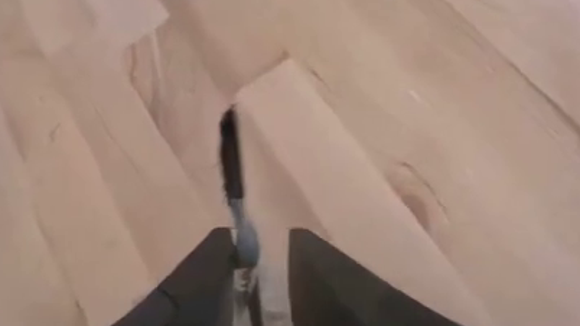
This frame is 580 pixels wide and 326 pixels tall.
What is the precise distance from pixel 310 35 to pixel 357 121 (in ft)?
0.21

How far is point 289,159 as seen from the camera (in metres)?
0.27

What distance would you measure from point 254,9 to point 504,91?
156mm

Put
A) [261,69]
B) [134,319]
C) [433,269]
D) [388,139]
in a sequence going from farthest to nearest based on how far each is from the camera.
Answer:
[261,69], [388,139], [433,269], [134,319]

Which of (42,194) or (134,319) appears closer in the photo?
(134,319)

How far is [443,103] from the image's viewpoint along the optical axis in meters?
0.27

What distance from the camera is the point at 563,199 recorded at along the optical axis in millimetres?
250

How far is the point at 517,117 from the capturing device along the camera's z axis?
0.27m

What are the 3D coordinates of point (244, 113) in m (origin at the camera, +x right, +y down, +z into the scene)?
(-0.029, -0.030, 0.288)

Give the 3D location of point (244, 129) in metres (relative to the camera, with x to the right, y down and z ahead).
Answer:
(-0.028, -0.020, 0.284)

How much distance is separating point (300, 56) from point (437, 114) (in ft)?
0.28

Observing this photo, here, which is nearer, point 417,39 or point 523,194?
point 523,194

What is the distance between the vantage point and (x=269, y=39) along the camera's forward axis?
30.2 centimetres

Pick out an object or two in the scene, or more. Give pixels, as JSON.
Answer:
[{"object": "dark brush", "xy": [230, 173]}]

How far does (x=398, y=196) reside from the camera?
0.26 m

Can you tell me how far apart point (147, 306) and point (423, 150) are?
0.22 m

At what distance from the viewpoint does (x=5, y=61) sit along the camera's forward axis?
12.94 inches

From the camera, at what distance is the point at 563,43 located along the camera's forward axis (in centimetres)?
27.6
